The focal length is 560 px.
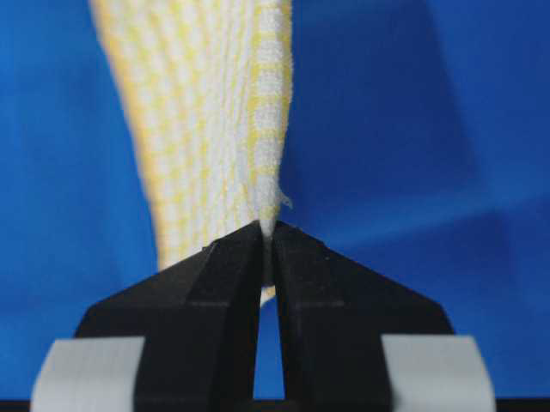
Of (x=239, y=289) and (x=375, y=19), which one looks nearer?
(x=239, y=289)

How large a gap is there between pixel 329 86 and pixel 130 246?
13.4cm

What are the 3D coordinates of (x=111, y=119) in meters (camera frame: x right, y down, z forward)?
(-0.086, -0.051, 0.301)

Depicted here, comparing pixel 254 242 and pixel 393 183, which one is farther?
pixel 393 183

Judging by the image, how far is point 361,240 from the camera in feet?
0.910

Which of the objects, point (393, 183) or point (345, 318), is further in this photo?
point (393, 183)

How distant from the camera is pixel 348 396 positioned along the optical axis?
78mm

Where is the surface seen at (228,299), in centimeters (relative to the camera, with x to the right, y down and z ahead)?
(-0.7, 1.4, 9.0)

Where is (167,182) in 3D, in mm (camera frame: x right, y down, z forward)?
(-54, -16, 291)

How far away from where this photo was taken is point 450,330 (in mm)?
81

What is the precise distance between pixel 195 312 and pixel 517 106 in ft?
0.800

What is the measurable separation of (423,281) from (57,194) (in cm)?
19.5

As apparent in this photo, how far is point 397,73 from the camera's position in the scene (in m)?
0.286

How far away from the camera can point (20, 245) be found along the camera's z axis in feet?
0.977

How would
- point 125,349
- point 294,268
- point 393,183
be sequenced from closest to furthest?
point 125,349, point 294,268, point 393,183

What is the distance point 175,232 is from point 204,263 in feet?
0.589

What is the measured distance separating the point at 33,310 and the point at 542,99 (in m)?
0.281

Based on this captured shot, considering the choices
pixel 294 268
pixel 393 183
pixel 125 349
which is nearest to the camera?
pixel 125 349

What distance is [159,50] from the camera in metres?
0.297

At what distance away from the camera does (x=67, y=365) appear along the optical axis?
0.075 metres

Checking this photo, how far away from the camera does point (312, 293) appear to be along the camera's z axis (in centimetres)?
9.4

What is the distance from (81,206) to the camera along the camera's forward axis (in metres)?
0.298
